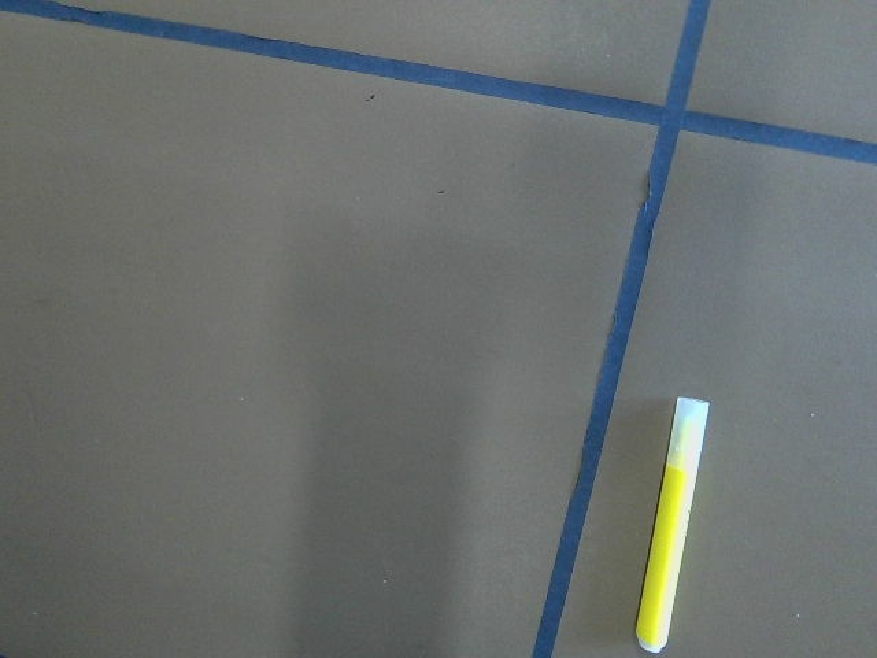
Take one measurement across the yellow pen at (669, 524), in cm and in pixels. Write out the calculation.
Physical size ~ 1.7 cm
Edge pixels: (653, 522), (687, 528)
Size in the image = sqrt((687 - 653)**2 + (528 - 522)**2) = 35 px
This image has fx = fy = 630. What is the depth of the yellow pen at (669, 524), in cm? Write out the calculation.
Distance from the camera = focal length * physical size / size in the image = 630 * 1.7 / 35 = 30.6 cm
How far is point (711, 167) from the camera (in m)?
0.33
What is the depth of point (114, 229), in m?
0.37
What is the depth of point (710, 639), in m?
0.33
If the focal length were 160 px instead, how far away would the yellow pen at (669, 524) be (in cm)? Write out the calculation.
Distance from the camera = focal length * physical size / size in the image = 160 * 1.7 / 35 = 7.8 cm
